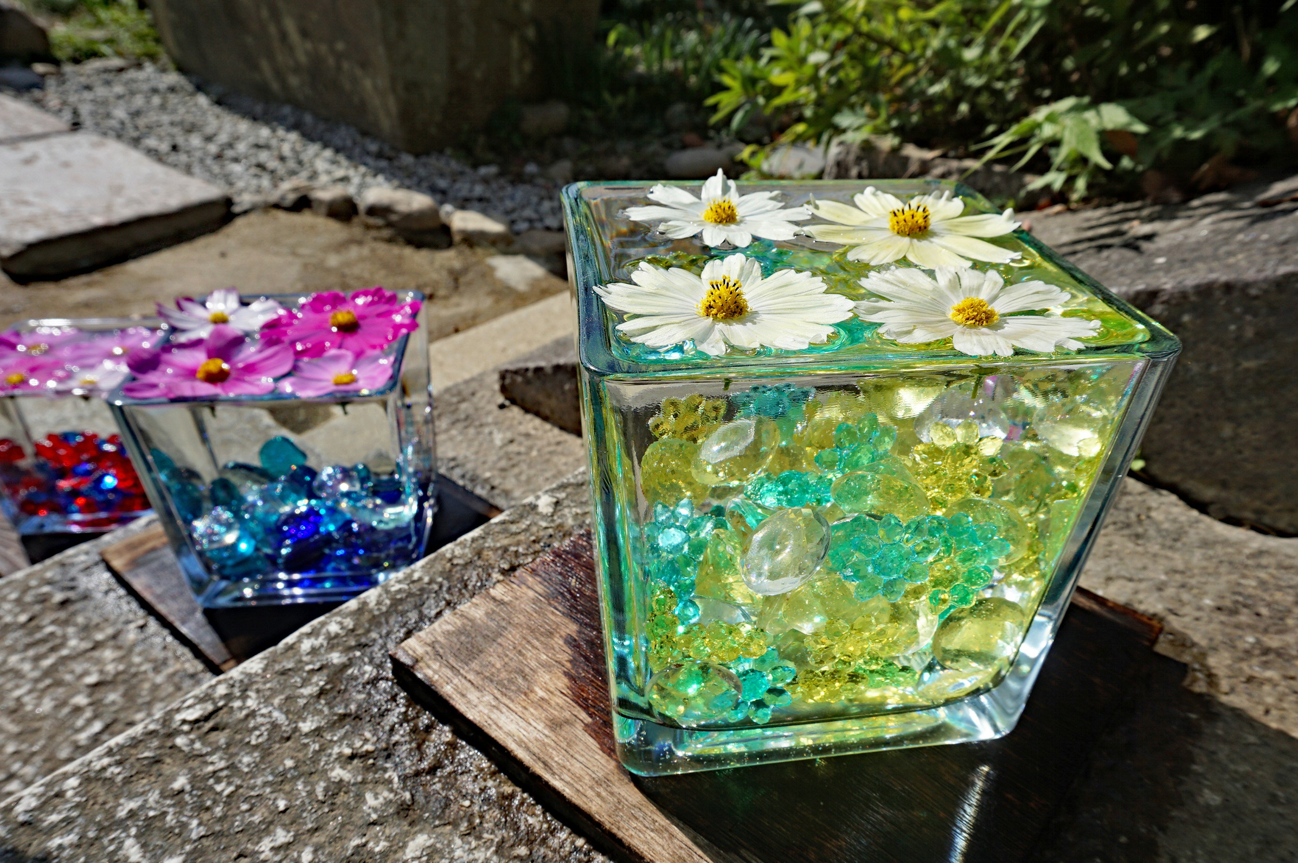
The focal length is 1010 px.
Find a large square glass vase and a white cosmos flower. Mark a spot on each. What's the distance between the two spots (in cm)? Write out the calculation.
Large square glass vase: pixel (839, 502), depth ≈ 25.5 cm
White cosmos flower: pixel (727, 306), depth ≈ 24.6 cm
Difference across the image ≈ 5.7 cm
Depth difference = 25.5 - 24.6 = 0.9 cm
Total distance = sqrt(difference across the image^2 + depth difference^2) = sqrt(5.7^2 + 0.9^2) = 5.8 cm
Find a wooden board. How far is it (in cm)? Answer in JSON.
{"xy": [260, 621], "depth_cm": 41.4}
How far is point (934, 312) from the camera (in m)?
0.250
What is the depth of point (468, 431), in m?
0.547
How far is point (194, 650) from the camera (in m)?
0.412
